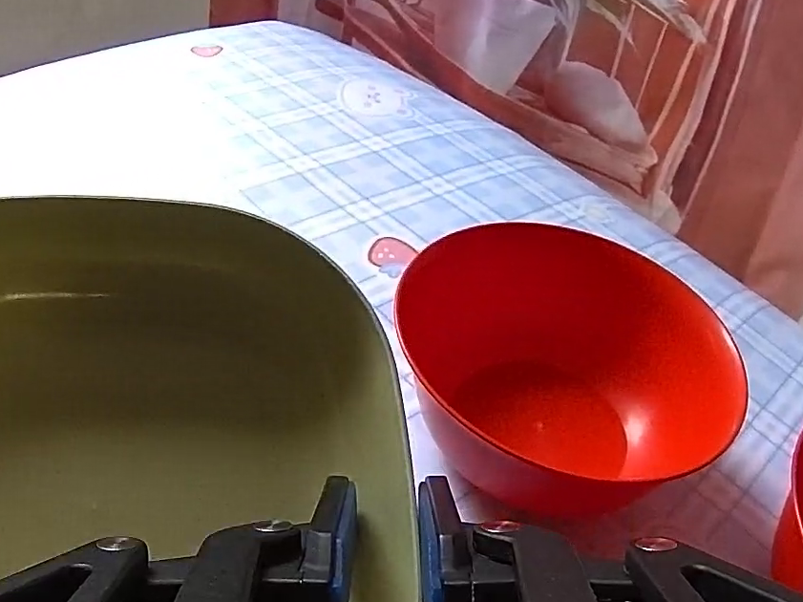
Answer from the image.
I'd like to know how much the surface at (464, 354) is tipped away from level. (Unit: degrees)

61

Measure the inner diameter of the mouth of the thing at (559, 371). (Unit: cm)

11.2

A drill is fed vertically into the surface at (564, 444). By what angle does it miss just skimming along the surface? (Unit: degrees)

87

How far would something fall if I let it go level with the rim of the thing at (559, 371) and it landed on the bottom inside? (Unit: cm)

4.8

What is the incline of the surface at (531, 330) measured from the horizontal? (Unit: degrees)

65

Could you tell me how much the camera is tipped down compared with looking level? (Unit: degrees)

39

